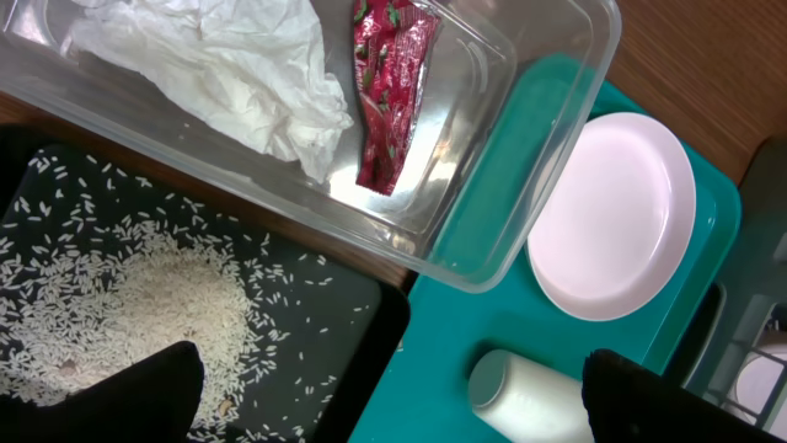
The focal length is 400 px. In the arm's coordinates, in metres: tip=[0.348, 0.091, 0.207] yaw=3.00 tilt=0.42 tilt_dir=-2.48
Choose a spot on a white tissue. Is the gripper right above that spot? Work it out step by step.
White tissue: at (228, 53)
Going straight down, the gripper lands at: (309, 226)
Gap right in the picture ~ -0.047 m
Gap up in the picture ~ 0.109 m
Picture right, in the arm's axes = (cos(yaw), sin(yaw)) = (cos(3.00), sin(3.00)) = (-0.990, 0.141)
Picture up, in the arm's axes = (-sin(yaw), cos(yaw)) = (-0.141, -0.990)
Move = gap right * picture right + gap up * picture up = -0.047 * (-0.990, 0.141) + 0.109 * (-0.141, -0.990) = (0.031, -0.115) m
Goal = tip + move = (0.348, 0.091) + (0.031, -0.115) = (0.379, -0.024) m
Length of the move = sqrt(0.031**2 + (-0.115)**2) = 0.119 m
Lined up (within 0.02 m)? 0.119 >= 0.02, so no
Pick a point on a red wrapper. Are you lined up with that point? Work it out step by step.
Red wrapper: at (395, 25)
Going straight down, the gripper lands at: (309, 226)
Gap right in the picture ~ 0.055 m
Gap up in the picture ~ 0.134 m
Picture right, in the arm's axes = (cos(yaw), sin(yaw)) = (cos(3.00), sin(3.00)) = (-0.990, 0.141)
Picture up, in the arm's axes = (-sin(yaw), cos(yaw)) = (-0.141, -0.990)
Move = gap right * picture right + gap up * picture up = 0.055 * (-0.990, 0.141) + 0.134 * (-0.141, -0.990) = (-0.073, -0.125) m
Goal = tip + move = (0.348, 0.091) + (-0.073, -0.125) = (0.275, -0.034) m
Length of the move = sqrt((-0.073)**2 + (-0.125)**2) = 0.145 m
Lined up (within 0.02 m)? 0.145 >= 0.02, so no
